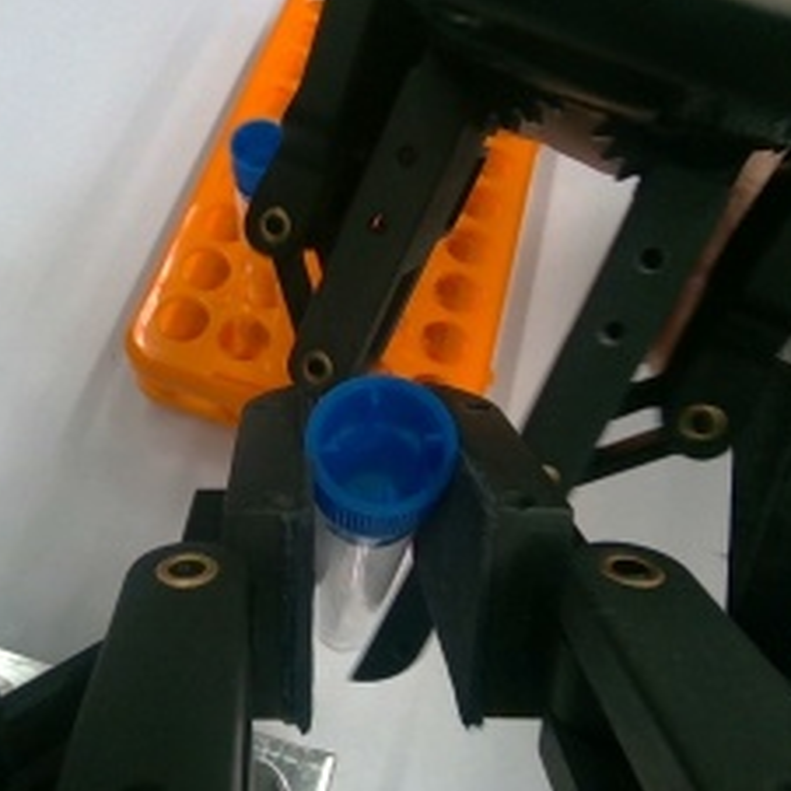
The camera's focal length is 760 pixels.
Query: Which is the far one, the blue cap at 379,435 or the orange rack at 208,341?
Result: The orange rack
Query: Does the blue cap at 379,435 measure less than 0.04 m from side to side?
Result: Yes
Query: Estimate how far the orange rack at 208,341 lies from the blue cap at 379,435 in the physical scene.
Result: 0.174 m
